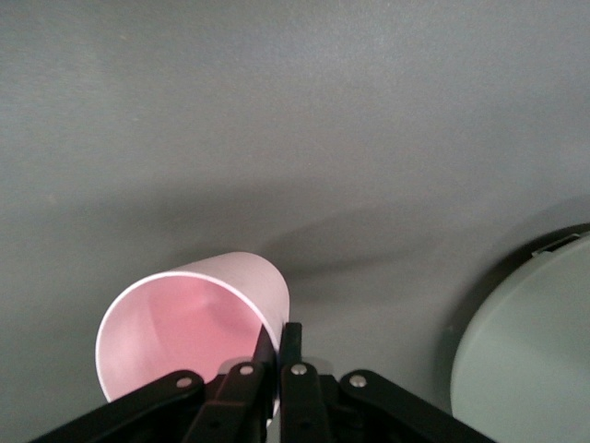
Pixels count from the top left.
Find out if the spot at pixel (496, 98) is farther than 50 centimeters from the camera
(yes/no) No
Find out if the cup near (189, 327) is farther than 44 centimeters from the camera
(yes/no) No
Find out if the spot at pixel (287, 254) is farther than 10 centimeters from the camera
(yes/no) Yes
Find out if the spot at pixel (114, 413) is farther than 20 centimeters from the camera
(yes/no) No
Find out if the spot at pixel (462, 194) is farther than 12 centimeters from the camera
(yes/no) Yes
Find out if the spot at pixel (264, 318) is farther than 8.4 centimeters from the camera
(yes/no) Yes
